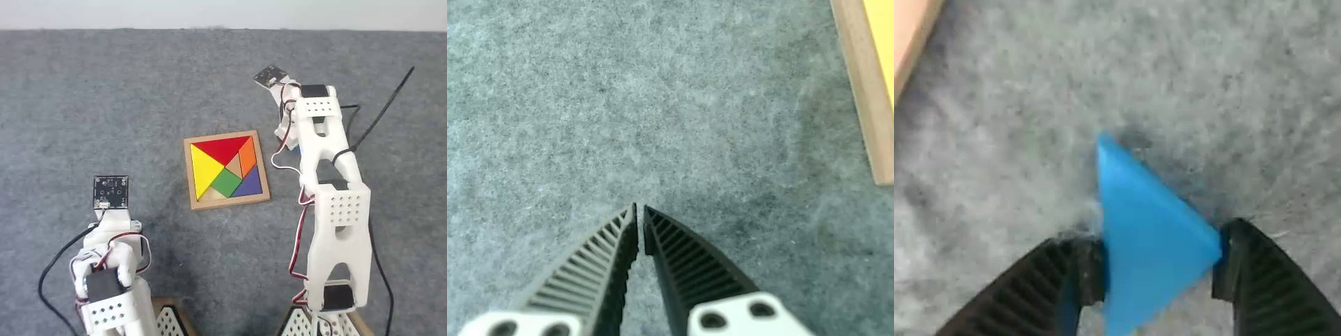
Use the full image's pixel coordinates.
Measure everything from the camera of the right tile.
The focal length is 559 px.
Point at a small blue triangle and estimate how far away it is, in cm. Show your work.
Pixel: (1147, 229)
Opposite edges: (1102, 240), (1219, 234)
Apparent size = sqrt((1219 - 1102)^2 + (240 - 234)^2) = 117 px
Actual size ≈ 2.4 cm
Depth = focal length * actual size / apparent size = 559 * 2.4 / 117 = 11.5 cm
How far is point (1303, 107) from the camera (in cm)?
11.2
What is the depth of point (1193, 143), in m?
0.113
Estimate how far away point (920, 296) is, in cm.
12.1
